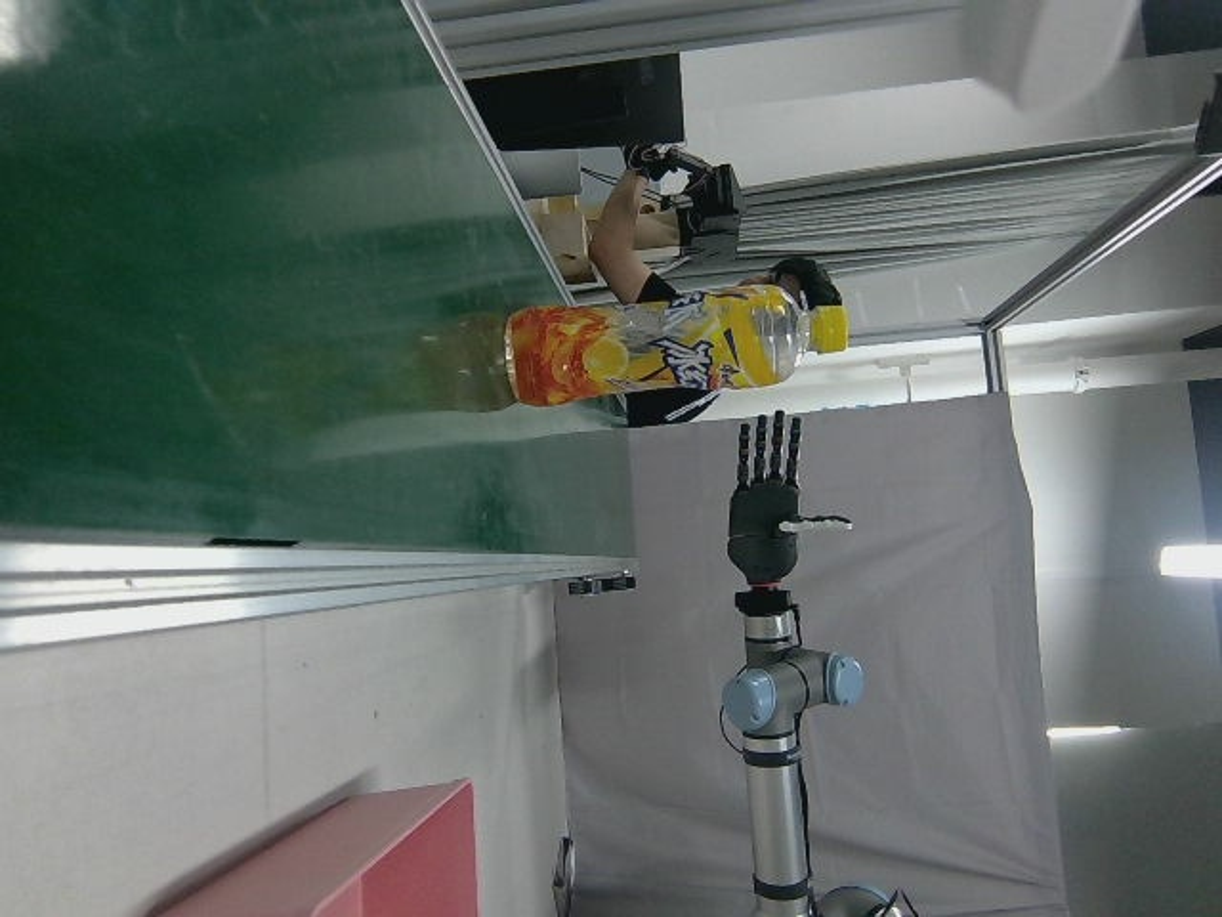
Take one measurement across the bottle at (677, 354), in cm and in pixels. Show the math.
Physical size ≈ 5.7 cm
Edge pixels: (673, 300), (680, 386)
Size in pixels = √((680 − 673)² + (386 − 300)²) = 86 px
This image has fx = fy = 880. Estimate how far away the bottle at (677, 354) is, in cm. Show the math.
Distance from the camera = focal length × physical size / size in pixels = 880 × 5.7 / 86 = 58.3 cm
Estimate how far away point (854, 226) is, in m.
2.994
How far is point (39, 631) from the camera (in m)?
0.157
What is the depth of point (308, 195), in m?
0.273
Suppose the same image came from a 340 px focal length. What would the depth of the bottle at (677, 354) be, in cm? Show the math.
Distance from the camera = focal length × physical size / size in pixels = 340 × 5.7 / 86 = 22.5 cm
